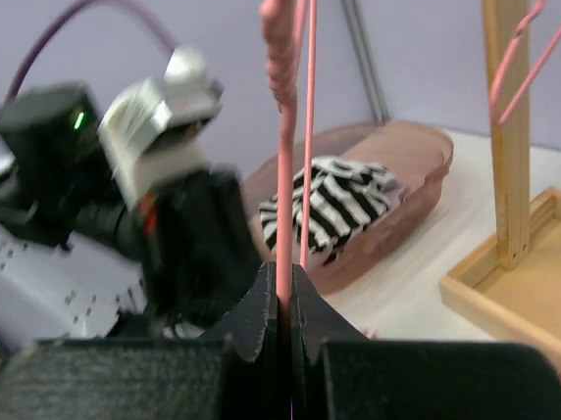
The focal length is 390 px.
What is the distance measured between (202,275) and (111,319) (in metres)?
0.361

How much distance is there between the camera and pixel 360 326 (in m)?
0.553

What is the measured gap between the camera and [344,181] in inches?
25.68

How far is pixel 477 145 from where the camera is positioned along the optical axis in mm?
798

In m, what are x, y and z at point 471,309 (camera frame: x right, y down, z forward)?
(0.241, 0.126, 0.473)

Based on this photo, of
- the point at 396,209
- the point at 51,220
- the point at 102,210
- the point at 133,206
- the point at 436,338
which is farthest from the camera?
the point at 396,209

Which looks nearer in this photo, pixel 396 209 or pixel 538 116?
pixel 396 209

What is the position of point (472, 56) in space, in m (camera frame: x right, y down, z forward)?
(0.365, -0.293, 0.727)

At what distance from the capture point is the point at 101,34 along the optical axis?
2.252ft

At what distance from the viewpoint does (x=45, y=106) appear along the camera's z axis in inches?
9.48

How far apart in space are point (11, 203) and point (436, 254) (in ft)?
1.835

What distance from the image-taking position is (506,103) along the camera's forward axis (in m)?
0.399

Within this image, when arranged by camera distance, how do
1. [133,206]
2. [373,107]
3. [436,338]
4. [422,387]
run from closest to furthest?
[422,387]
[133,206]
[436,338]
[373,107]

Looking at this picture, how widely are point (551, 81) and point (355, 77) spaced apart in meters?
0.455

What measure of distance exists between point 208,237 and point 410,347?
0.662 feet

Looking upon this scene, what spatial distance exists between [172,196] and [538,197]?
55.1 cm

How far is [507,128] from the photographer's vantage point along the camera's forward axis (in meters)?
0.412

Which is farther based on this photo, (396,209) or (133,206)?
(396,209)

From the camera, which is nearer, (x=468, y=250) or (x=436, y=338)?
(x=436, y=338)

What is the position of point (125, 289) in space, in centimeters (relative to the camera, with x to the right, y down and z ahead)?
(-35.1, 18.0, 86.5)

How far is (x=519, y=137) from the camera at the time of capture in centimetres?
42.7

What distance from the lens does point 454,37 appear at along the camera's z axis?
28.96 inches

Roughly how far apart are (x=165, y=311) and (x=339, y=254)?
0.419 metres
